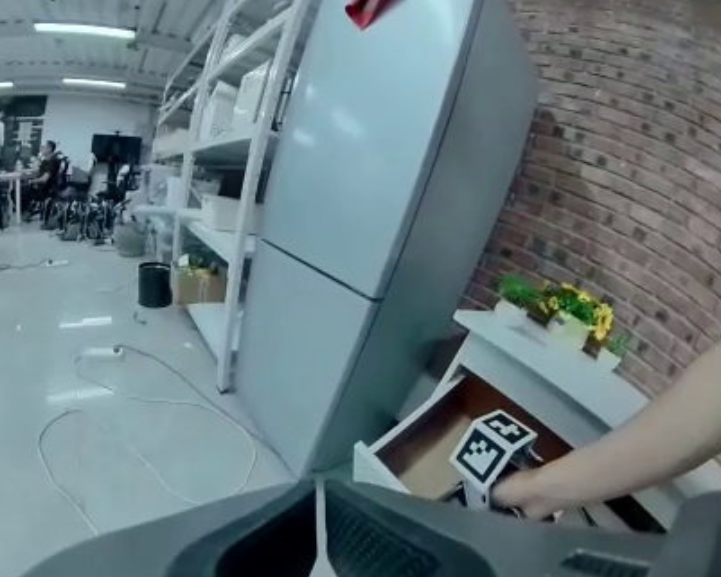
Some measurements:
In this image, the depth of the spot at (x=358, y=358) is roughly 63 centimetres.
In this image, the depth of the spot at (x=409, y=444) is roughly 48 centimetres.
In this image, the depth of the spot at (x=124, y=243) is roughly 209 centimetres.
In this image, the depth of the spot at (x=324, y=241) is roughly 64 centimetres.
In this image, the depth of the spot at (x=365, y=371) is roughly 68 centimetres.
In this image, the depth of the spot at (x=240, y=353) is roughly 95 centimetres.
